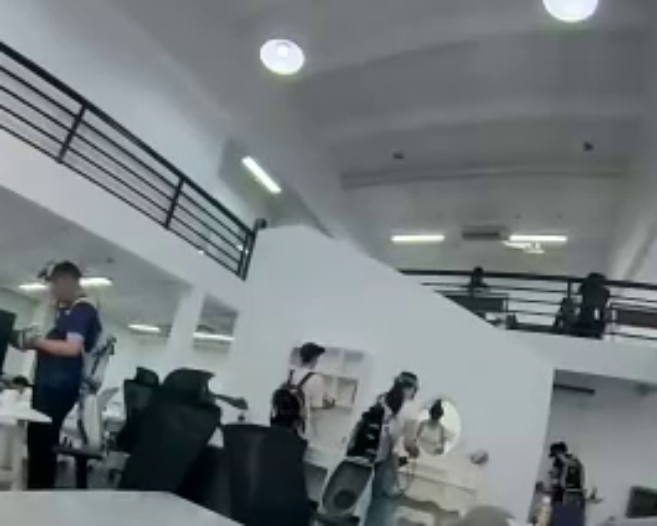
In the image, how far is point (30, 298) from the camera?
581.2 centimetres

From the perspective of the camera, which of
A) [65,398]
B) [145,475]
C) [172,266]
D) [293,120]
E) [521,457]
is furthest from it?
[293,120]

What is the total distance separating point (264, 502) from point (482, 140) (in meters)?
6.358

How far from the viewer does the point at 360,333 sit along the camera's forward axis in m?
3.992

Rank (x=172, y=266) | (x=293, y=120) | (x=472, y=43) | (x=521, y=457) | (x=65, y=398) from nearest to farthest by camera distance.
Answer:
1. (x=65, y=398)
2. (x=521, y=457)
3. (x=172, y=266)
4. (x=472, y=43)
5. (x=293, y=120)

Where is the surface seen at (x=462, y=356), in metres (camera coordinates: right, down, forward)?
(1.302, 0.841, 3.529)

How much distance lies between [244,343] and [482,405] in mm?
2791

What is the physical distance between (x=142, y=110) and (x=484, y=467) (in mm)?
5051

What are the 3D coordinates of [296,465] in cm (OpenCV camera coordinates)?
(-10.3, 78.0, 131.1)

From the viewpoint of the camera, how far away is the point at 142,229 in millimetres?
3587

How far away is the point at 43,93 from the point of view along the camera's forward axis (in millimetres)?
2813

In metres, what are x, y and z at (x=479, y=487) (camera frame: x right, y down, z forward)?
(1.422, 1.870, 2.891)

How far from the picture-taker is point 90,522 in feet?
1.632

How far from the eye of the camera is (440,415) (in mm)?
3316

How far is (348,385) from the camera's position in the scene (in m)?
3.695

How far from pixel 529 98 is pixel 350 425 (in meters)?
5.031

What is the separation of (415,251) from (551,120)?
3.995 m

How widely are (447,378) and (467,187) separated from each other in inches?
181.65

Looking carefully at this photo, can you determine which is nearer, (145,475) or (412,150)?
(145,475)

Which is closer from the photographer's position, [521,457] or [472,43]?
[521,457]

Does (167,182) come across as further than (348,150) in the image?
No

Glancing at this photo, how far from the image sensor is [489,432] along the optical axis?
3.114m

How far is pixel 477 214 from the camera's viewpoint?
767.5 cm
